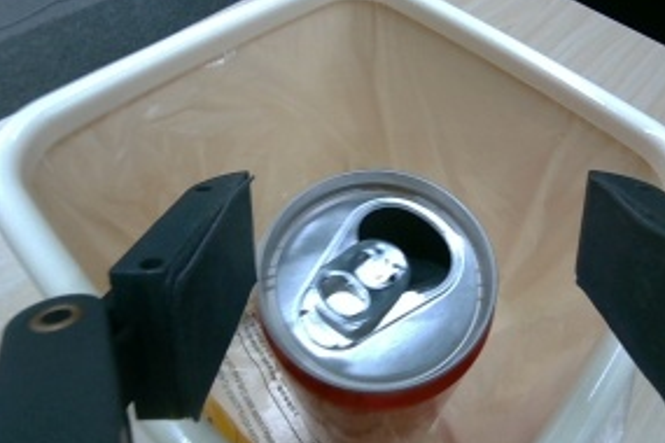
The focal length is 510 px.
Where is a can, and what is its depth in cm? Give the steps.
Position in the image: (379, 266)
Endpoints: (260, 308), (493, 308)
Size in pixels = 493 − 260 = 233 px
True size ≈ 5.0 cm
Distance = focal length × true size ÷ size in pixels = 510 × 5.0 ÷ 233 = 10.9 cm
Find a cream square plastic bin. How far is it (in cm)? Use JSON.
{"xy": [341, 78], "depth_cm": 22.8}
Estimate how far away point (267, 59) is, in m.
0.195
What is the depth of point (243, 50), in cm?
18.3
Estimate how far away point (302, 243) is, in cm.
11.7
